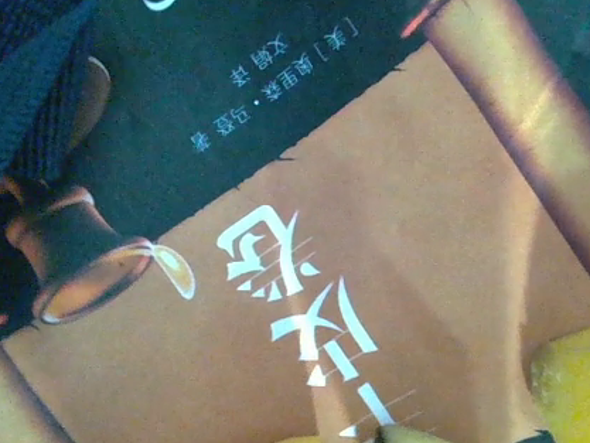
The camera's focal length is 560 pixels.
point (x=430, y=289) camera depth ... 90 mm.
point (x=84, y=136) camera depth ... 87 mm.
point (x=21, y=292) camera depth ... 86 mm.
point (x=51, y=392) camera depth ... 88 mm.
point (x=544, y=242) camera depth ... 89 mm.
